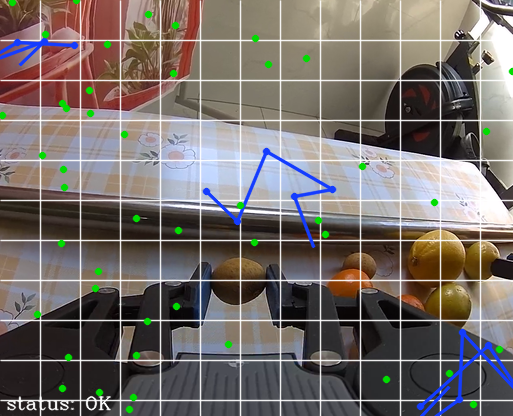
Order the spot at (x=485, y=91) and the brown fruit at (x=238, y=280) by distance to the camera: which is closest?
The brown fruit at (x=238, y=280).
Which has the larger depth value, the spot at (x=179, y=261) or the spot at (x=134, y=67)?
The spot at (x=134, y=67).
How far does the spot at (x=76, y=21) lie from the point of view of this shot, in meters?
0.461 m.
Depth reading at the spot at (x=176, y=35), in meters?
0.836 m.
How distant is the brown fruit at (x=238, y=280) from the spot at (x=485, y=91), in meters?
1.434 m.
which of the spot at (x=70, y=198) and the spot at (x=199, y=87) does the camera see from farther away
The spot at (x=199, y=87).
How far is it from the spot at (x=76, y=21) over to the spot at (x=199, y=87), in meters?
0.792 m.
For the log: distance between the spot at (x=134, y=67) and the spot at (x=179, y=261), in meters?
0.742 m.
